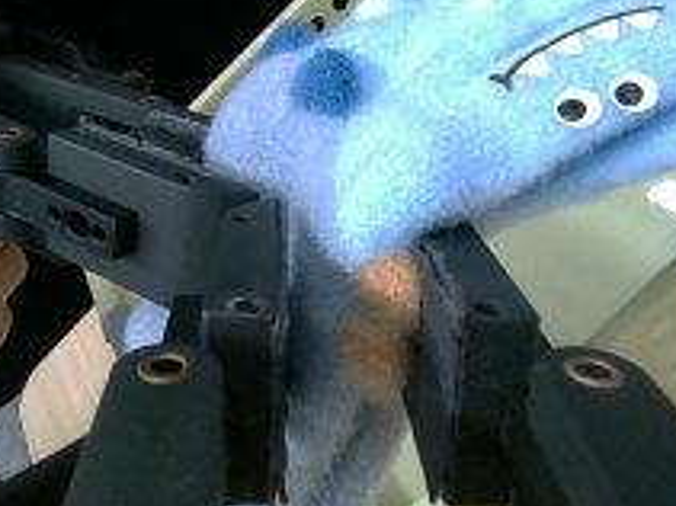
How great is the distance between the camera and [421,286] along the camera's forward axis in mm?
90

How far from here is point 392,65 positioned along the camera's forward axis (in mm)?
103

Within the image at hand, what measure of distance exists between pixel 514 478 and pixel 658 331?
5.20 inches

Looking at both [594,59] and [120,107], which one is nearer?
[594,59]

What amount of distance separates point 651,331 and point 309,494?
0.121 m

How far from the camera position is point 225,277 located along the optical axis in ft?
0.249

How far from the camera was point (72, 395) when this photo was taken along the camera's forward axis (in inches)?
15.30

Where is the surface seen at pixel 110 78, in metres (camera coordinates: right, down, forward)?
(-0.057, -0.044, 0.167)

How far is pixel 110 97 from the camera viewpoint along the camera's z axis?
15.4 cm

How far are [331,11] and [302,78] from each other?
0.224 meters

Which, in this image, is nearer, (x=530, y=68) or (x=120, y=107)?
(x=530, y=68)

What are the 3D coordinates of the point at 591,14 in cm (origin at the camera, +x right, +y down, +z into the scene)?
(3.3, -3.2, 9.3)

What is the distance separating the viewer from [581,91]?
9.1cm

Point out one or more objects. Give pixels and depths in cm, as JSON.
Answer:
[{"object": "glove", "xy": [533, 100], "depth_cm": 9.2}]

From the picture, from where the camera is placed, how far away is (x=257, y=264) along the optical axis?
78mm

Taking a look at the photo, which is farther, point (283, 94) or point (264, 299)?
point (283, 94)

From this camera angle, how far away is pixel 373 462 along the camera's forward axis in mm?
101
